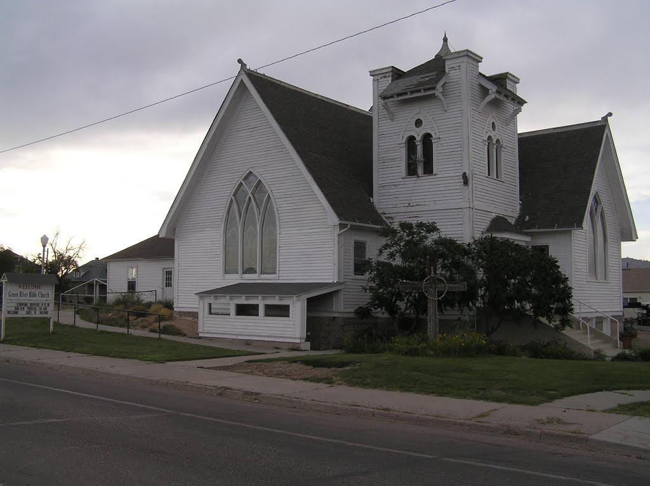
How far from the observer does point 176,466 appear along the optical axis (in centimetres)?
764

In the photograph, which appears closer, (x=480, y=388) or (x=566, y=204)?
(x=480, y=388)

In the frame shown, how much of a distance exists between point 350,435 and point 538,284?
1269cm

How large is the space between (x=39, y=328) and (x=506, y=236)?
18.2 metres

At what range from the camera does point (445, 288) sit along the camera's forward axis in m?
18.9

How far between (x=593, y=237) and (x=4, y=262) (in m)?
52.8

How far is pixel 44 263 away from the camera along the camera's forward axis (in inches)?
1045

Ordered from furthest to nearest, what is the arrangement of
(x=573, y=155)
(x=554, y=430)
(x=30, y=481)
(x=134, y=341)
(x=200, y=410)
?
(x=573, y=155)
(x=134, y=341)
(x=200, y=410)
(x=554, y=430)
(x=30, y=481)

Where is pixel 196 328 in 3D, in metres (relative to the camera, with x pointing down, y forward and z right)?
(3.37, 26.95, -5.08)

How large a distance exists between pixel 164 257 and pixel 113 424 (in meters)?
30.7

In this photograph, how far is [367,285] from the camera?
24234 mm

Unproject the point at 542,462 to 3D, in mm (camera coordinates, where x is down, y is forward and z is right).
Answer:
(2678, 8336, 2655)

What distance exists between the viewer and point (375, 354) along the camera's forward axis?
18.4 m

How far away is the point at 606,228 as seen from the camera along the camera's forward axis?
1153 inches

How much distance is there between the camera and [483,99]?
25250mm

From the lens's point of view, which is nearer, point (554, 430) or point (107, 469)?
point (107, 469)

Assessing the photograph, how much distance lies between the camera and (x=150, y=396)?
1316 cm

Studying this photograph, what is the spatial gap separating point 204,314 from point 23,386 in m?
11.3

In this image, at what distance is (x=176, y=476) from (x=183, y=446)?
1.45 m

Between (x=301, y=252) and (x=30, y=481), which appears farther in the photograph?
(x=301, y=252)

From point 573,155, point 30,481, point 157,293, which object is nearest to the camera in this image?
point 30,481

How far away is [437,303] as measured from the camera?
21938 millimetres

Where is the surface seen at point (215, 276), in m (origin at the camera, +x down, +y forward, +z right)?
(1.37, 27.58, -4.42)
